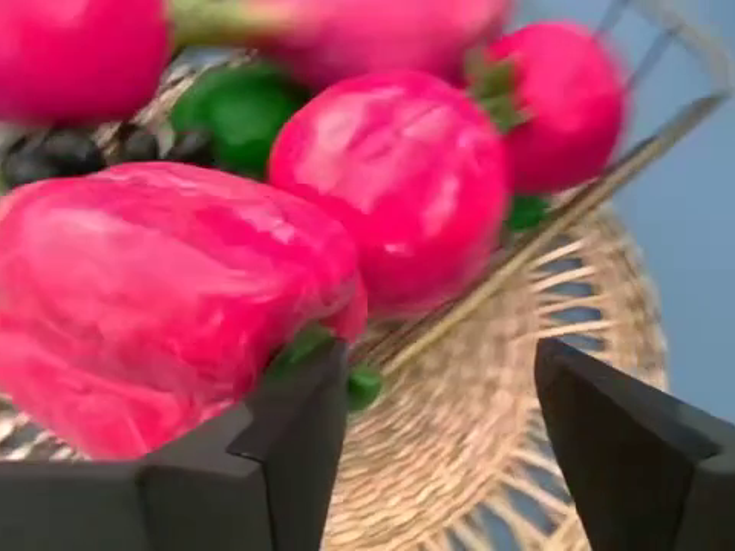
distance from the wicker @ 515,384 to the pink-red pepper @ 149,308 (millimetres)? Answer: 199
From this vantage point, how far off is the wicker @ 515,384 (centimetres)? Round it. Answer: 25
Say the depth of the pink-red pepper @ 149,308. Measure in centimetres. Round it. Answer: 10
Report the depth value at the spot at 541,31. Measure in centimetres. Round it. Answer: 19
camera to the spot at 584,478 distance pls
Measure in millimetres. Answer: 82
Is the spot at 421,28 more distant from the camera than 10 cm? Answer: Yes
